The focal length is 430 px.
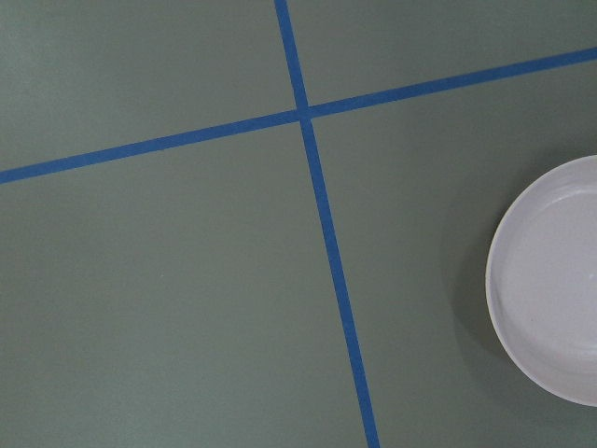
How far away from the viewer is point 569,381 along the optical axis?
0.349 m

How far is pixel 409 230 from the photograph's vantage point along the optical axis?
1.202ft

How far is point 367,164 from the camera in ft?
1.200

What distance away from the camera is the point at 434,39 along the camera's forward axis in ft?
1.196

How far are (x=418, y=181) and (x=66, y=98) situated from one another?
30.5 centimetres

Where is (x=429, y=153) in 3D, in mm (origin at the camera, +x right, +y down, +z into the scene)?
(111, -61, 366)

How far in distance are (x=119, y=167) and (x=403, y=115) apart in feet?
0.798

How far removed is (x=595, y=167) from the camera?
1.133 feet

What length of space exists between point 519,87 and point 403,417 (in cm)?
29.7

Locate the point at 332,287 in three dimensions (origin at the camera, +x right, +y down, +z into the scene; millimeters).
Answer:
(29, 53, 367)

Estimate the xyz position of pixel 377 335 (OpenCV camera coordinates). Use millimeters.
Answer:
(67, 93, 368)

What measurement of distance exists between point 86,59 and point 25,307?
0.216 m

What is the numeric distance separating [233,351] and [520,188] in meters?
0.280

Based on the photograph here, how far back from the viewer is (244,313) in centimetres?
36.7

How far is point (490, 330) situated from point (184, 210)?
0.914ft

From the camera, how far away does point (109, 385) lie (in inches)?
14.49

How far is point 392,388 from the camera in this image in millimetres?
368

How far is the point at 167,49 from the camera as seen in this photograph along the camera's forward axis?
0.364 m
